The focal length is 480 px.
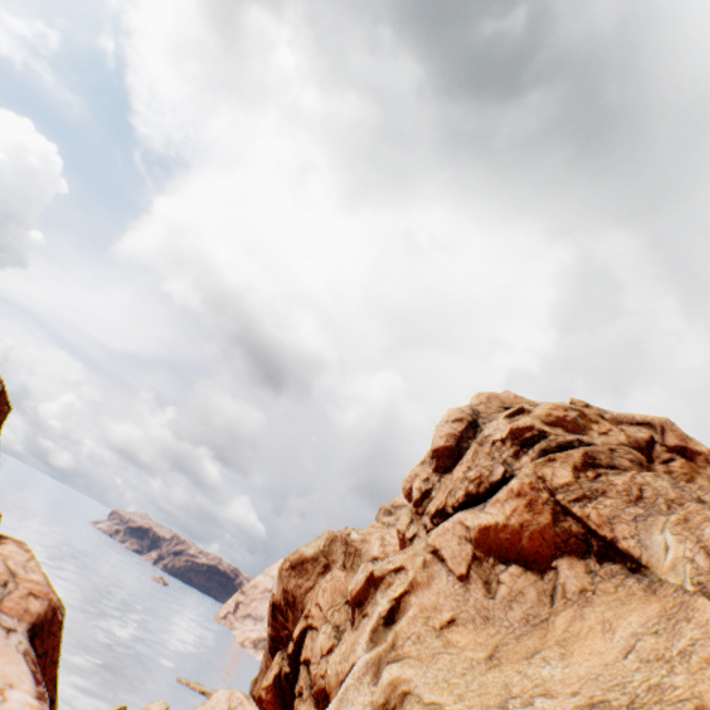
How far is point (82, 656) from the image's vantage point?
233 feet

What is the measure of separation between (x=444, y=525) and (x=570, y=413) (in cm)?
1012

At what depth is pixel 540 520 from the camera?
865 inches

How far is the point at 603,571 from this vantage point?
21021 mm

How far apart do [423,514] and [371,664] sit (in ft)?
33.1

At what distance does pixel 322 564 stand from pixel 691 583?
24918 mm

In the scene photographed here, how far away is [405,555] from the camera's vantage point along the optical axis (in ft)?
71.9

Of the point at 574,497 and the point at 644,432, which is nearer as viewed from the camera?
the point at 574,497

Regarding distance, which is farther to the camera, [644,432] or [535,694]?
[644,432]

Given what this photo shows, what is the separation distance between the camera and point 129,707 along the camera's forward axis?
63.7 meters

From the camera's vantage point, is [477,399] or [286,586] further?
[286,586]

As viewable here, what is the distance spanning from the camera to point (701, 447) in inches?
1184

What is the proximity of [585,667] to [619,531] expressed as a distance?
6.46m

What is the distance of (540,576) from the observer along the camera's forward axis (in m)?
21.4

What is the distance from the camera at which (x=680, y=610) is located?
18.1m

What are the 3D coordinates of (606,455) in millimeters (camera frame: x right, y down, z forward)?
(12367, 4804, 25369)

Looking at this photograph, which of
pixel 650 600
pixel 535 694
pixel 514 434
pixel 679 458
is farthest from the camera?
pixel 679 458

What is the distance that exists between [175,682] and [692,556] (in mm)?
89010

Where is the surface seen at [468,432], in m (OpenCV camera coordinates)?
(6.31, 4.24, 28.25)

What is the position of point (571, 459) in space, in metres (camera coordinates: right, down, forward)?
(10.23, 4.83, 24.26)

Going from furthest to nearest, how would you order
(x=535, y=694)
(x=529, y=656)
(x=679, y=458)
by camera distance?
1. (x=679, y=458)
2. (x=529, y=656)
3. (x=535, y=694)

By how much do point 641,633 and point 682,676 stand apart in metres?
1.74

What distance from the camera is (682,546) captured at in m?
20.7
